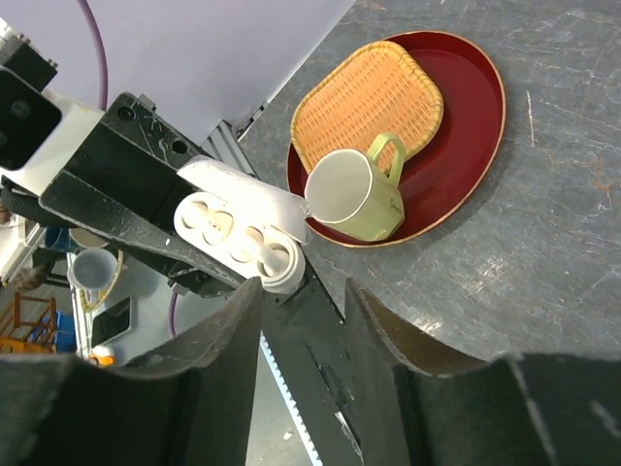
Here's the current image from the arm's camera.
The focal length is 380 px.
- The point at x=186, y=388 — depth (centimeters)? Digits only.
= 5.4
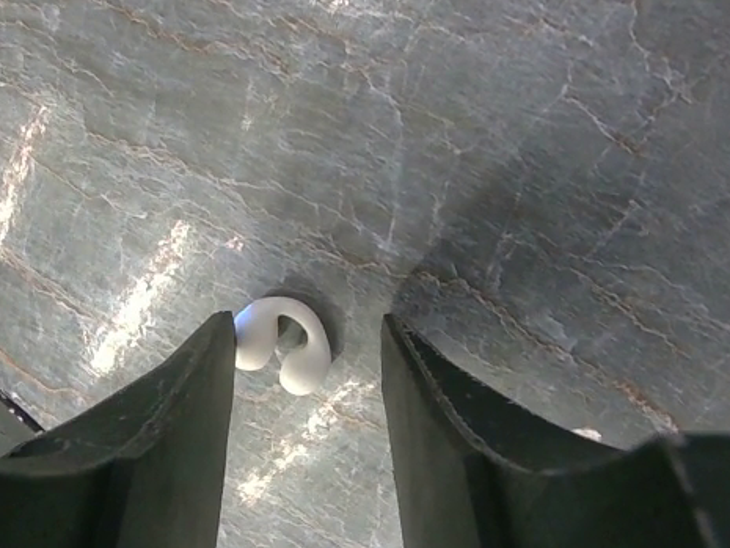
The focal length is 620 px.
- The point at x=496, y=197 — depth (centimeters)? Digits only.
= 13.2
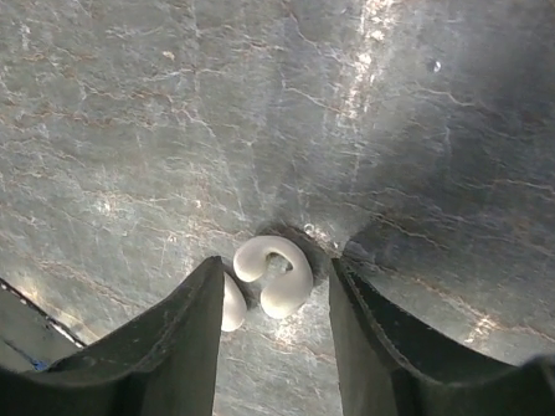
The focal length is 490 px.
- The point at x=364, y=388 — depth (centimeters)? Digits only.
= 8.8
